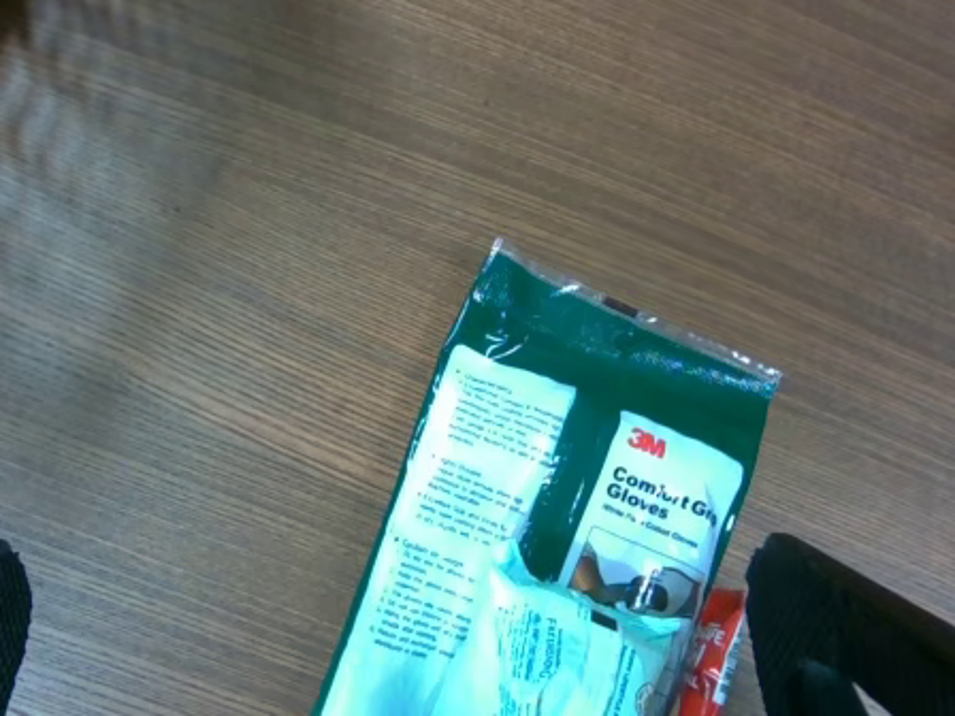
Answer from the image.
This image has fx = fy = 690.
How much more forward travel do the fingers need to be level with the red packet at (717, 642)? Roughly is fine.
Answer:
10 centimeters from the fingertips.
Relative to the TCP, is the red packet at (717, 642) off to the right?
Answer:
Yes.
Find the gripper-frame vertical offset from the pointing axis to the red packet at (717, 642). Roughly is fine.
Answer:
Move the gripper 14 centimeters down.
